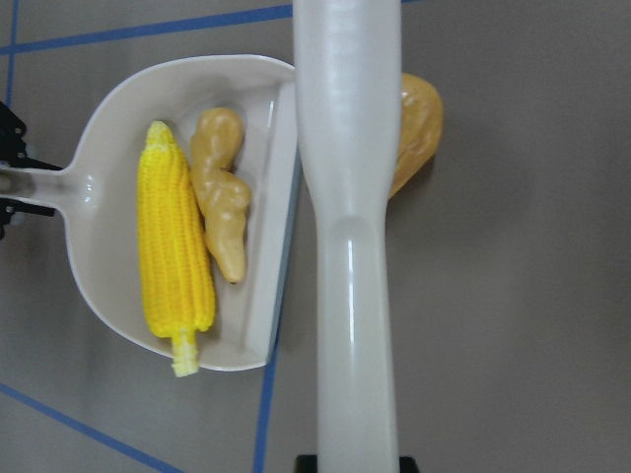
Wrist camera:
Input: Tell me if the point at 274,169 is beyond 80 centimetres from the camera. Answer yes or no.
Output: no
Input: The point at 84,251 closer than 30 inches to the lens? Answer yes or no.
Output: yes
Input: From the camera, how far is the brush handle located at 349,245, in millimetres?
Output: approx. 129 millimetres
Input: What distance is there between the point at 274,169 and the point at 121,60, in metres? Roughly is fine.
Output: approx. 0.21 metres
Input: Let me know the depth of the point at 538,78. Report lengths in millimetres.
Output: approx. 270 millimetres
